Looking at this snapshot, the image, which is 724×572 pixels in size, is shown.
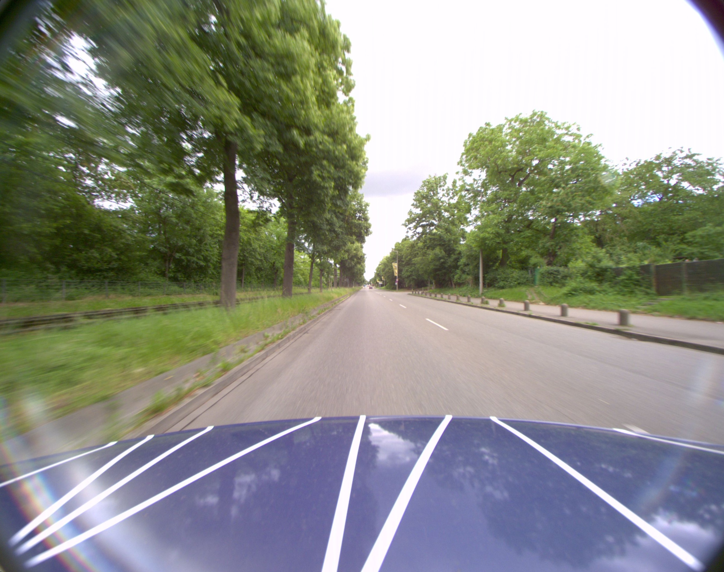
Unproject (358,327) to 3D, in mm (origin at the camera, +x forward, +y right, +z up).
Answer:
(10287, -206, -1569)

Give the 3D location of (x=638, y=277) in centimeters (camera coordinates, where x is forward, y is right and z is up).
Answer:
(1251, 1355, 56)

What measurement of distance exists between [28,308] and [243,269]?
26696 millimetres

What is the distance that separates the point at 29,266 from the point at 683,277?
1306 inches

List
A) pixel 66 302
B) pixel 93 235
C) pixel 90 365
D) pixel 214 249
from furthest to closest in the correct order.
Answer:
pixel 214 249
pixel 93 235
pixel 66 302
pixel 90 365

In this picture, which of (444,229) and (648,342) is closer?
(648,342)

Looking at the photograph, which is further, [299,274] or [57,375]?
[299,274]

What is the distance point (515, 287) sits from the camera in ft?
73.9

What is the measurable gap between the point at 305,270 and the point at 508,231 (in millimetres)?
61952

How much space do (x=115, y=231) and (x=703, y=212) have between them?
5919 cm

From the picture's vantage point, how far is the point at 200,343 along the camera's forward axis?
5024mm

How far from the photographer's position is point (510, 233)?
27418 millimetres

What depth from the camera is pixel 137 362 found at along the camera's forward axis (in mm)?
3802

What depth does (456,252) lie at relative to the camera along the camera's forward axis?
37201 mm

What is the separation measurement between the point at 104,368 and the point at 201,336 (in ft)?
5.35

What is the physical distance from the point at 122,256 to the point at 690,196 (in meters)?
60.0

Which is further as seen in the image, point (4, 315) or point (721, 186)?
point (721, 186)

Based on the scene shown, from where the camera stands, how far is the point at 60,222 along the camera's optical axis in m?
15.8

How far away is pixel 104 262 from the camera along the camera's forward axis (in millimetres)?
17936

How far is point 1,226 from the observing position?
1388 centimetres

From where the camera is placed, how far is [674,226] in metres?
34.9

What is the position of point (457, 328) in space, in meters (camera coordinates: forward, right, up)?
(9.48, 3.51, -1.49)

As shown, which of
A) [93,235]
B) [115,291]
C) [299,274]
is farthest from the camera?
[299,274]
